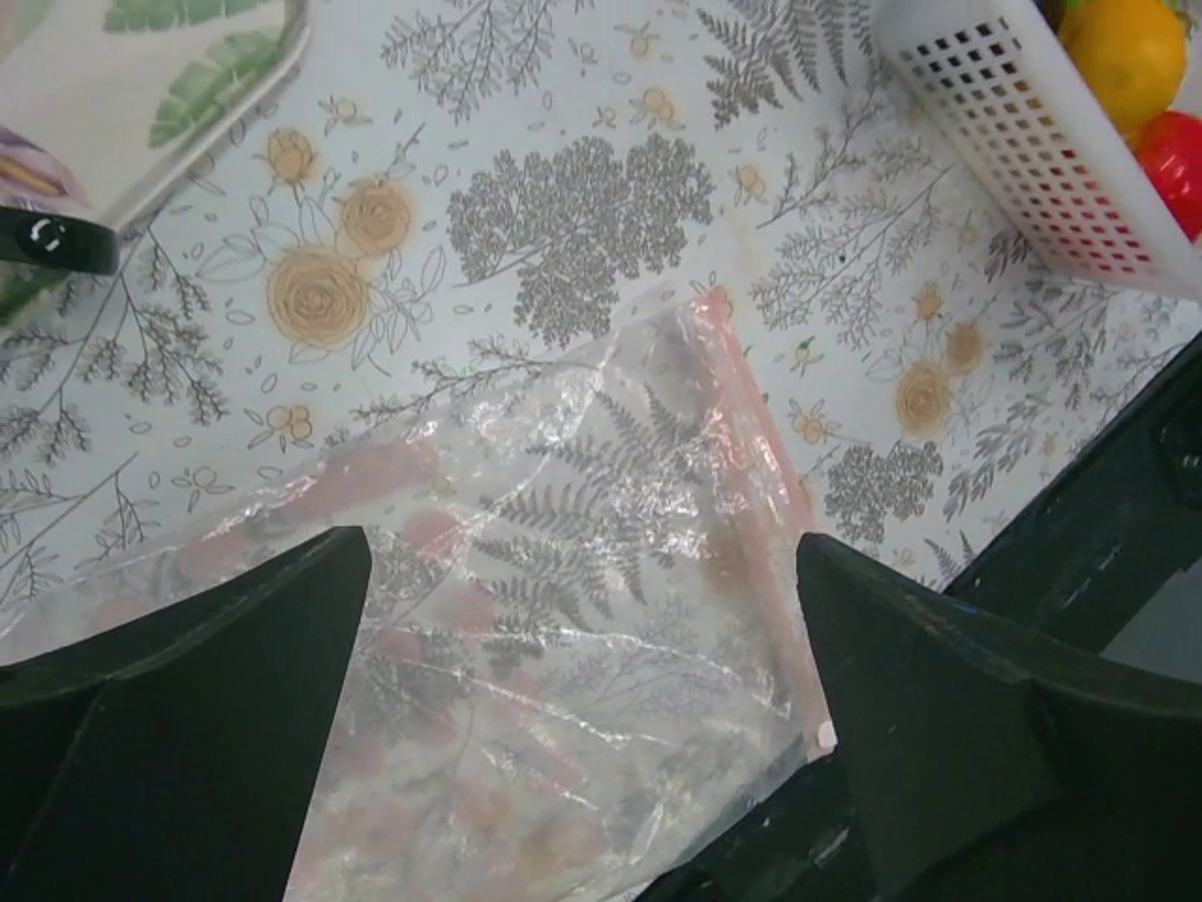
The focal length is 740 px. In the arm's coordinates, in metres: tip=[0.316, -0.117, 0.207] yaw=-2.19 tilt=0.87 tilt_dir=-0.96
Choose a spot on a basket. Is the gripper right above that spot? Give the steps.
Basket: pixel (986, 66)
Spot straight below the gripper: (427, 470)
Gap right in the image: about 0.232 m
Gap up in the image: about 0.179 m
Image right, in the arm's axes = (cos(yaw), sin(yaw)) = (cos(-2.19), sin(-2.19)) = (-0.580, -0.814)
Image up, in the arm's axes = (-sin(yaw), cos(yaw)) = (0.814, -0.580)
Move = gap right * image right + gap up * image up = 0.232 * (-0.580, -0.814) + 0.179 * (0.814, -0.580) = (0.011, -0.293) m
Goal = tip + move = (0.316, -0.117) + (0.011, -0.293) = (0.327, -0.410) m
Distance to move = sqrt(0.011^2 + (-0.293)^2) = 0.293 m
Lined up (within 0.02 m)? 0.293 >= 0.02, so no
